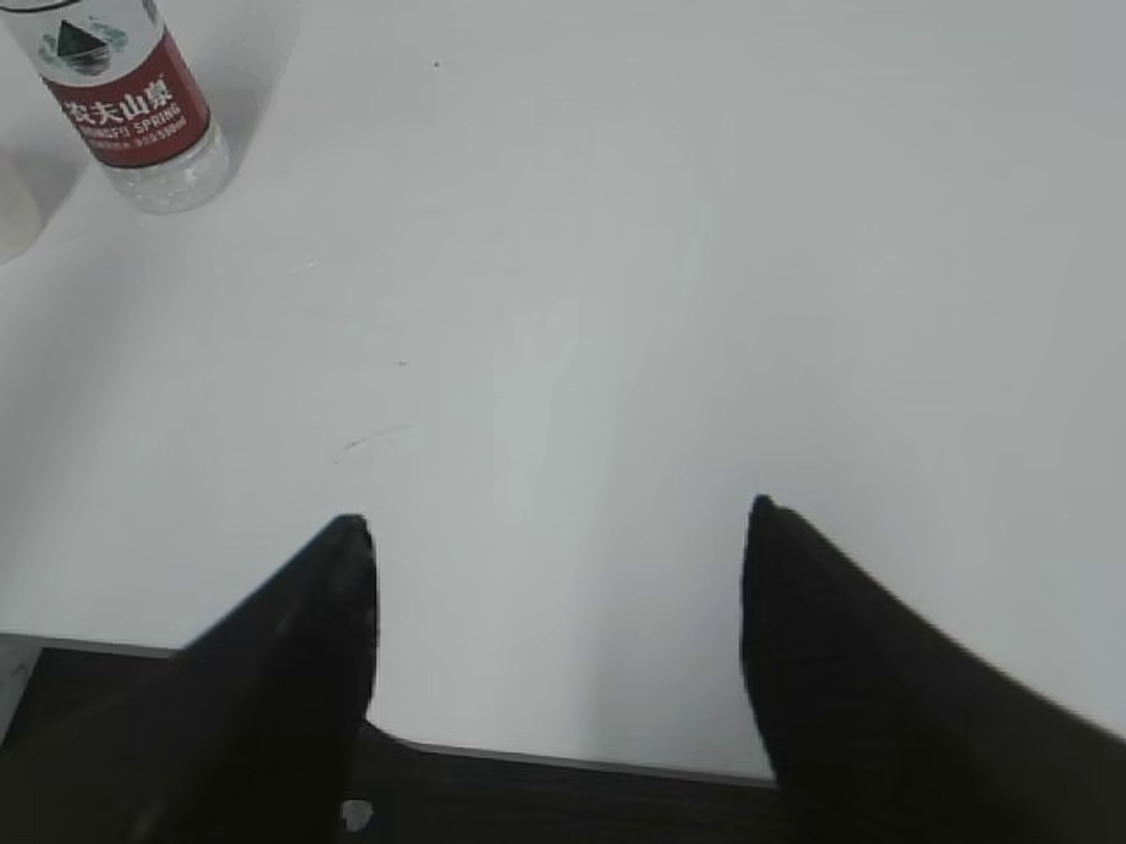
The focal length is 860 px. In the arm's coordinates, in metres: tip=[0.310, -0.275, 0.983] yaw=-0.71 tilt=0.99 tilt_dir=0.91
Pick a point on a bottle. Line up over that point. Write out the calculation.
Bottle: at (129, 106)
Going straight down, the gripper lands at: (598, 795)
Gap right in the image ≈ -0.206 m
Gap up in the image ≈ 0.291 m
Image right, in the arm's axes = (cos(yaw), sin(yaw)) = (cos(-0.71), sin(-0.71)) = (0.758, -0.652)
Image up, in the arm's axes = (-sin(yaw), cos(yaw)) = (0.652, 0.758)
Move = gap right × image right + gap up × image up = -0.206 × (0.758, -0.652) + 0.291 × (0.652, 0.758) = (0.034, 0.355) m
Goal = tip + move = (0.310, -0.275) + (0.034, 0.355) = (0.344, 0.080) m
Distance to move = √(0.034² + 0.355²) = 0.357 m
Lined up to begin with (within 0.02 m)? 0.357 ≥ 0.02, so no
